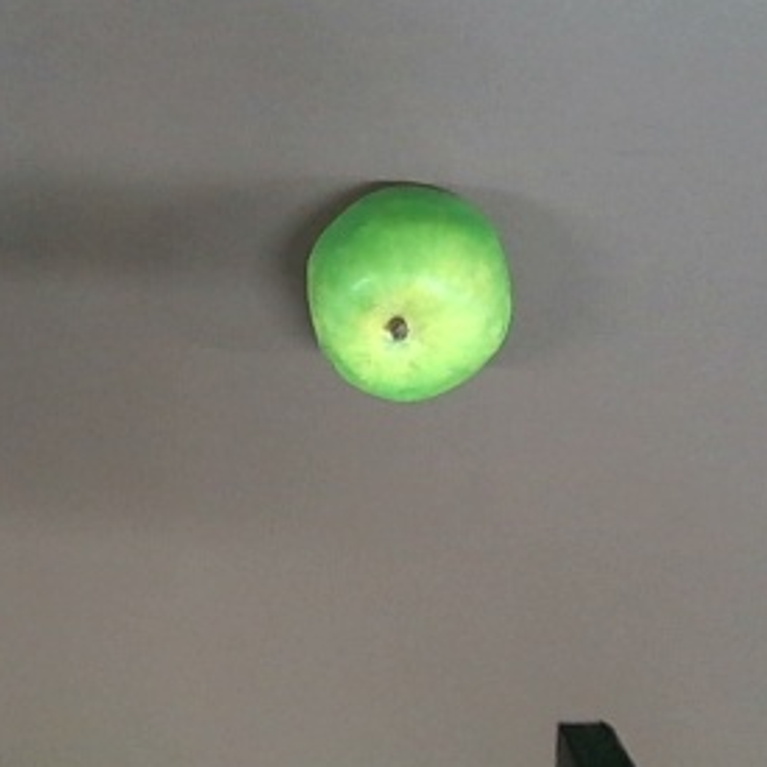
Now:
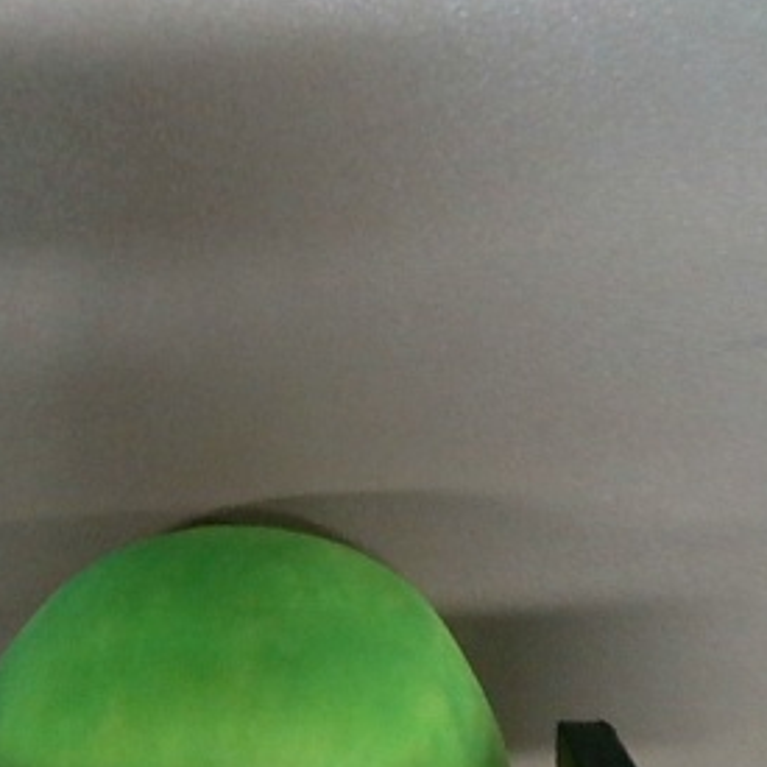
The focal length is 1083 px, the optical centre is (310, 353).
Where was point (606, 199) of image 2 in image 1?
[592, 85]
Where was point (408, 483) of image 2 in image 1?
[501, 180]
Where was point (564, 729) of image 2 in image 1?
on the gripper
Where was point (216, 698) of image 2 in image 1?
[445, 218]
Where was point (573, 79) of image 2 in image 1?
[588, 41]
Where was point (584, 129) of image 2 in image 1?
[589, 59]
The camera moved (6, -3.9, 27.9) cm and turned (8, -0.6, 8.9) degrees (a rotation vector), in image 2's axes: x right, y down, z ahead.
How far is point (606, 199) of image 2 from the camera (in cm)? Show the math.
In image 1: (592, 85)
Lens distortion: small
With the camera's turn undone = (592, 85) rotated by (-8, 0.6, -8.9) degrees = (564, 200)
Parallax in x = 564 - 606 = -42 px
Pixels from centre = 564 - 310 = 254 px
Depth = (focal length * move right - pixels from centre * move ahead) / parallax = (1083 * 6 - 254 * 27.9) / (-42) = (6498 - 7086.6) / (-42) = -588.6 / (-42) = 14.0 cm
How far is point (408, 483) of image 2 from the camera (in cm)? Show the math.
In image 1: (501, 180)
Lens distortion: small
With the camera's turn undone = (501, 180) rotated by (-8, 0.6, -8.9) degrees = (493, 304)
Parallax in y = 304 - 483 = -179 px
Pixels from centre = 304 - 353 = -49 px
Depth = (focal length * move down - pixels from centre * move ahead) / parallax = (1083 * (-3.9) - (-49) * 27.9) / (-179) = (-4223.7 - (-1367.1)) / (-179) = -2856.6 / (-179) = 16.0 cm
